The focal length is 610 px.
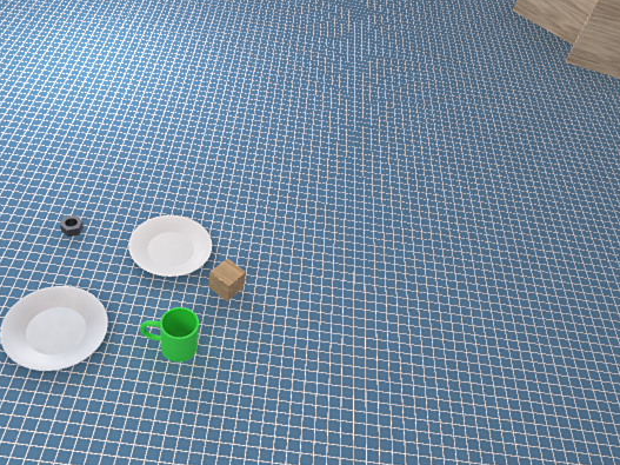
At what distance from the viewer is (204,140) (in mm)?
1514

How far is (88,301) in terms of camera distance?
3.686ft

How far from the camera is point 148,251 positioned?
1.242m

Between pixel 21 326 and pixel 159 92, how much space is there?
774 millimetres

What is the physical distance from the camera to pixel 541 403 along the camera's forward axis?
1156 millimetres

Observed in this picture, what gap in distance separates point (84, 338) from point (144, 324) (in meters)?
0.121

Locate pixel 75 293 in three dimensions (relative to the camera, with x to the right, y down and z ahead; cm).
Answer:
(-43.8, 11.4, 113.0)

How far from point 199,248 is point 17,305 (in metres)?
0.360

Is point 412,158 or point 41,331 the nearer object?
point 41,331

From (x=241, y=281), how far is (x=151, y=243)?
21.7 cm

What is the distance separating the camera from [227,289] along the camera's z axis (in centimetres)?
116.6

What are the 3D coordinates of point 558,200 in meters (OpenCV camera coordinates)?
(0.631, -0.080, 1.580)

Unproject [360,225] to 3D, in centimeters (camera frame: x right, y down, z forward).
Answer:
(11.5, -1.6, 140.1)

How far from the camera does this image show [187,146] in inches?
58.60

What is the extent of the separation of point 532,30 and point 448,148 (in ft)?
2.816

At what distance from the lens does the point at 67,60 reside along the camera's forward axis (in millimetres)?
1647

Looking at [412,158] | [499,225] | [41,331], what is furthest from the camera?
[412,158]

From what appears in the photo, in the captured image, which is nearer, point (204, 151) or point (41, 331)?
point (41, 331)

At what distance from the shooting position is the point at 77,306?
1.120m

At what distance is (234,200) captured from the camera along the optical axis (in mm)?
1388

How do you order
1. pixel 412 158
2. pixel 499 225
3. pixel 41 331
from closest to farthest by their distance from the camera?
1. pixel 41 331
2. pixel 499 225
3. pixel 412 158

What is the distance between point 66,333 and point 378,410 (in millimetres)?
575
